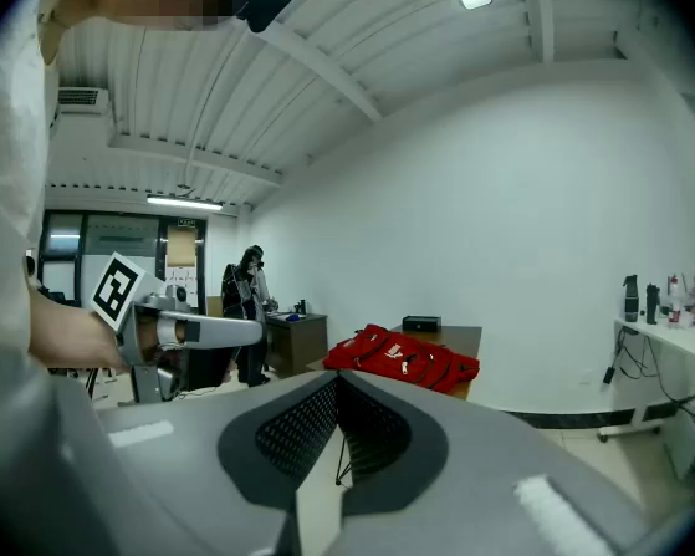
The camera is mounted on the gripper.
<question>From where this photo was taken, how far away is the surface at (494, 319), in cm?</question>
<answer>About 104.6 cm.</answer>
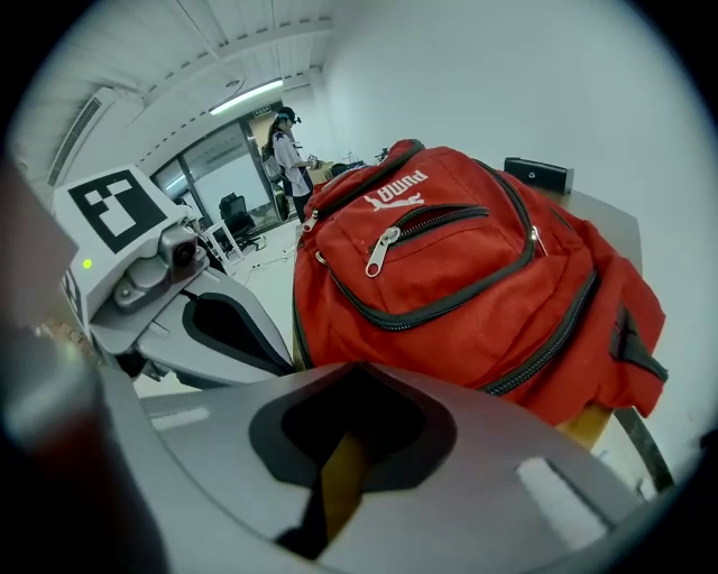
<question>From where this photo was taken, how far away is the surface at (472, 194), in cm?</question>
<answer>About 14.9 cm.</answer>
